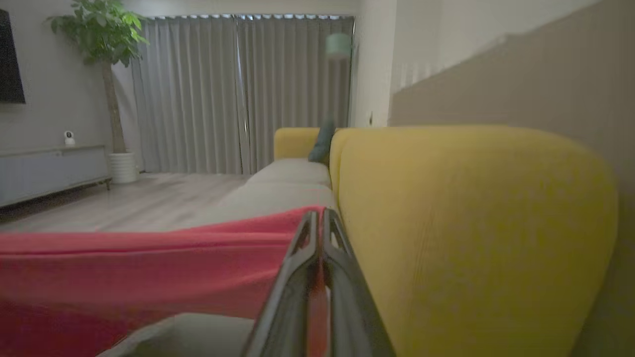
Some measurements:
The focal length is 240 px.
How far is point <54, 117> from me, looking through this camera?
2.22 m.
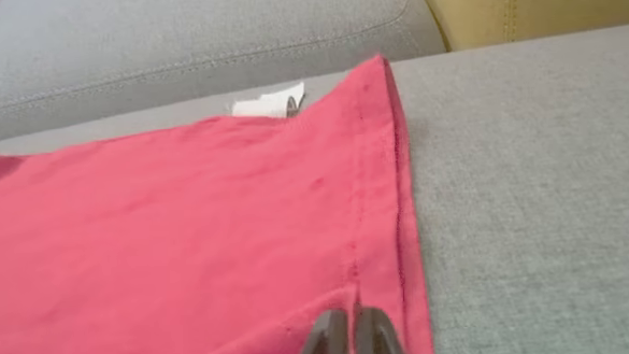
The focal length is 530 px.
How far is point <96, 292> from me, looking through this camera?
0.17 m.
